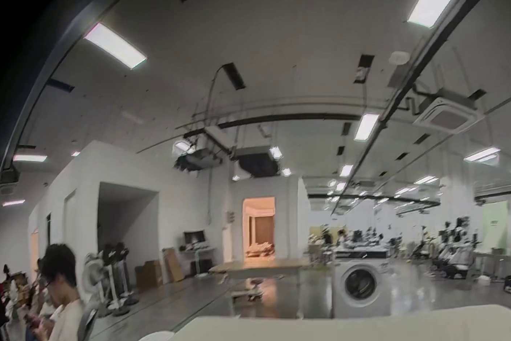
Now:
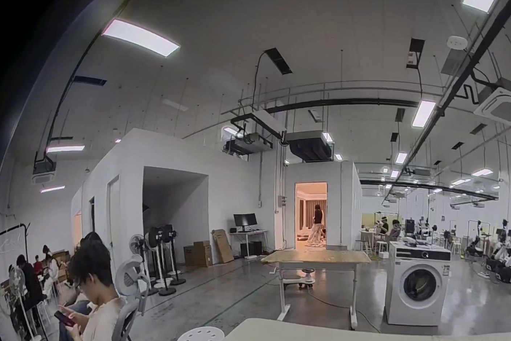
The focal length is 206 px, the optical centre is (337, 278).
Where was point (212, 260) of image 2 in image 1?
[163, 280]
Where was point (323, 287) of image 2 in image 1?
[273, 298]
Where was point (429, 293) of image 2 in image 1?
[371, 292]
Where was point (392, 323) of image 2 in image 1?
hidden
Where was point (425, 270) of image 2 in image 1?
[364, 269]
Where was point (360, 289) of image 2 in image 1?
[309, 297]
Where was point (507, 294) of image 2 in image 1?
[453, 289]
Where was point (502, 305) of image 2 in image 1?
[450, 300]
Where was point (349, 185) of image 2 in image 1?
[296, 199]
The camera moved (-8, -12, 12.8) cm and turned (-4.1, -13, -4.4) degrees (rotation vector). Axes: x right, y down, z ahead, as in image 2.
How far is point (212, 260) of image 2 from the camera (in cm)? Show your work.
Match in image 1: (163, 280)
Lens distortion: too large to triangulate
Depth by eye ~ 468.0 cm
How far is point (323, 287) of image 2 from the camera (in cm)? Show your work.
Match in image 1: (273, 298)
Lens distortion: small
Without the rotation = (273, 298) rotated by (4.1, 13, 4.4) degrees = (321, 280)
Parallax in y = 280 - 287 = -7 px, too small to triangulate
Depth by eye ~ 339.7 cm
